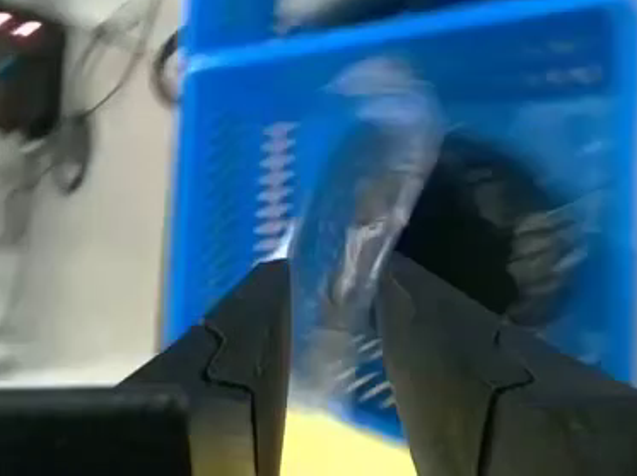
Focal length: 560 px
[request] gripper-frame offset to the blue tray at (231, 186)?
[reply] Move 2.9 cm to the left, 2.5 cm down and 10.9 cm forward.
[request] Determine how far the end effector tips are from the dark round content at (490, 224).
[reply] Looks like 8.2 cm.
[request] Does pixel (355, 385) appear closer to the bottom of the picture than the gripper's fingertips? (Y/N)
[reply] Y.
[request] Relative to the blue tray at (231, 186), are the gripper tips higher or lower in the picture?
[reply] The gripper tips are lower in the picture.
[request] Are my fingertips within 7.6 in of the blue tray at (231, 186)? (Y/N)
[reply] Y
